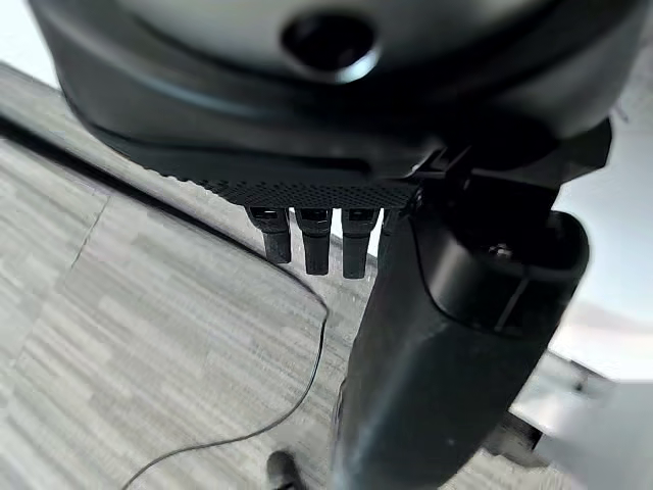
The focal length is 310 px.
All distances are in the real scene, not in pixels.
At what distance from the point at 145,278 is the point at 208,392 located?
318 millimetres

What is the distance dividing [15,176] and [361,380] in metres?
1.263

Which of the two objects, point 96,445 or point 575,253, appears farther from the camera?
point 96,445

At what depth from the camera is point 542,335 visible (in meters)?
0.053

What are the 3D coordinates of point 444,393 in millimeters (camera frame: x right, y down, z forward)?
(20, 27, 60)

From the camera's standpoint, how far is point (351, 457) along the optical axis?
78 mm

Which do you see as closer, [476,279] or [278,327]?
[476,279]

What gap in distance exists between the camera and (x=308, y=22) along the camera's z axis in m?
0.042

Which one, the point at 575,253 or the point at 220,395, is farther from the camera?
the point at 220,395

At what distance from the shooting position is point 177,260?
0.745 m

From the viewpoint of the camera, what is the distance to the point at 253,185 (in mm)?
76

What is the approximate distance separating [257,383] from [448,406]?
0.691 meters

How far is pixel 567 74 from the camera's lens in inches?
1.83

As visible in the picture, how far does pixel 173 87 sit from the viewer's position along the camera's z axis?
0.153 feet

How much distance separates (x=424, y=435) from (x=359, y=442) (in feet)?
0.056

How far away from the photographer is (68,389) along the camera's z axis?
777 mm

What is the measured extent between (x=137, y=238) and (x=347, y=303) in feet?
1.825

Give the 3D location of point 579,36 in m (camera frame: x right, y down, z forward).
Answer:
(0.033, -0.030, 0.042)

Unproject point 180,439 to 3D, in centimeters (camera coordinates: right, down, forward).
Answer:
(-36.7, 41.7, 70.5)

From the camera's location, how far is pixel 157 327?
0.739 metres

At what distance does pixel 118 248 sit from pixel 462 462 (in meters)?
0.928
